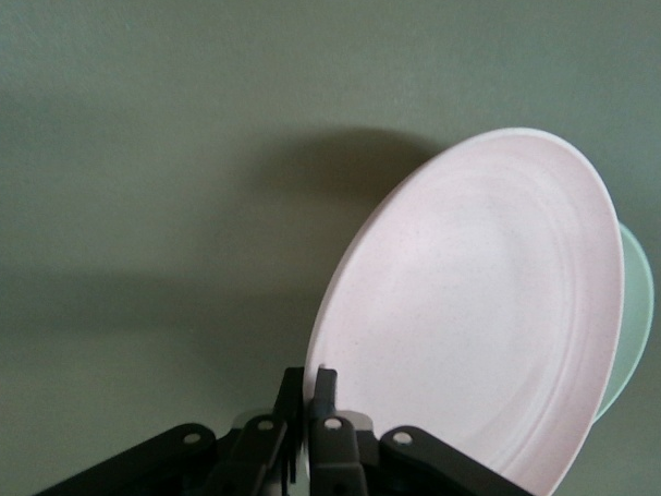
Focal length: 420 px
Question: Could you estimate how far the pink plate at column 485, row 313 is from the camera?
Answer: Maybe 7.8 inches.

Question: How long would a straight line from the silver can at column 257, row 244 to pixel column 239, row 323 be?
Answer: I don't see the silver can anywhere in the frame.

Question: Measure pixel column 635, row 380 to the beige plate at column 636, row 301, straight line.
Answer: Somewhere around 3.4 inches.

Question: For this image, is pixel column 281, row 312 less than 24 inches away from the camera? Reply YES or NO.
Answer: YES

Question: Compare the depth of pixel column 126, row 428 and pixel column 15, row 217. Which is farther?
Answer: I think pixel column 126, row 428.

